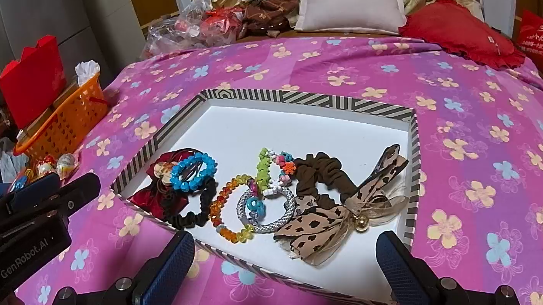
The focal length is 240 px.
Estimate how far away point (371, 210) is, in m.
0.193
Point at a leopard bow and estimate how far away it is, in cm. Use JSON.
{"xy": [317, 231], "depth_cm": 18.5}
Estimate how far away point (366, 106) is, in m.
0.280
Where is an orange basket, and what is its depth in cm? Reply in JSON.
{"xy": [84, 108], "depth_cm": 44.5}
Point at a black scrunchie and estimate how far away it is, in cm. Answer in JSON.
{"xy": [210, 186], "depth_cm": 25.7}
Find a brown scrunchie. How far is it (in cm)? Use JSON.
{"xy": [321, 168], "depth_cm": 22.9}
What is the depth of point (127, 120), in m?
0.456
